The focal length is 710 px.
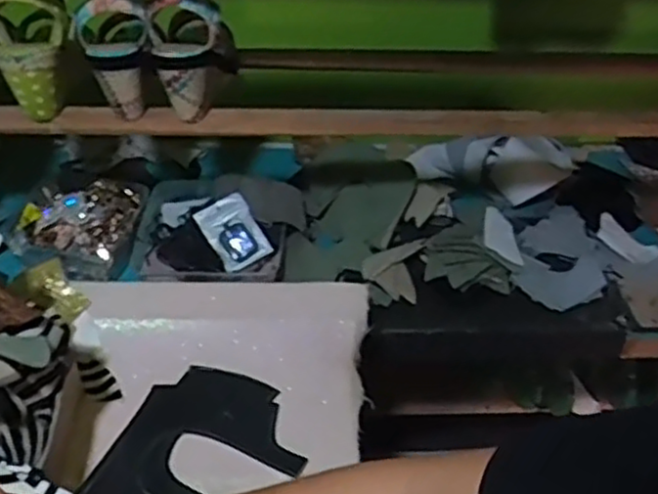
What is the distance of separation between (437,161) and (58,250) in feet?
2.007

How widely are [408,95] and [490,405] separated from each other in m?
0.614

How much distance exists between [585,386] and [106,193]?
34.58 inches

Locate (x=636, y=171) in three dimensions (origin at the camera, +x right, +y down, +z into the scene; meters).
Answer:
(0.517, -0.127, 1.173)

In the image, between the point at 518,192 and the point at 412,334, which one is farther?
the point at 518,192

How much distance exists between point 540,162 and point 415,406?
0.541 meters

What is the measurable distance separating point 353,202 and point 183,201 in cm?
25.1

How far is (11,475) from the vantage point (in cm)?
51.9

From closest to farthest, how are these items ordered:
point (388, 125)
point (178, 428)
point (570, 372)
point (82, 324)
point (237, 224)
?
point (178, 428), point (82, 324), point (388, 125), point (237, 224), point (570, 372)

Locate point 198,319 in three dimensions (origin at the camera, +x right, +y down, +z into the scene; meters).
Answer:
(-0.141, 0.079, 0.780)

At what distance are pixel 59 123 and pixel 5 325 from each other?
14.00 inches

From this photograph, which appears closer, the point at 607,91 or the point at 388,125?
the point at 388,125

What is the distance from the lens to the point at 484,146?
107.6 cm

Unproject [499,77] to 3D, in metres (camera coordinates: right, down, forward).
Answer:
(0.249, -0.248, 1.035)

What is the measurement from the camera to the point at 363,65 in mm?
1033

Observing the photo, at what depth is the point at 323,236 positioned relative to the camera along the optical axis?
1.067m

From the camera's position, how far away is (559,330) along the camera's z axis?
0.944m

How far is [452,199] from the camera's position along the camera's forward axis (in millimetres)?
1111

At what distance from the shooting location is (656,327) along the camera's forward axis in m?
0.932

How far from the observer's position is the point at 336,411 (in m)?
0.715

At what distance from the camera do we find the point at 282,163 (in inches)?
48.78

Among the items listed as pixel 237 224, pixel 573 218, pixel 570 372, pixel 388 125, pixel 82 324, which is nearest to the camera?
pixel 82 324
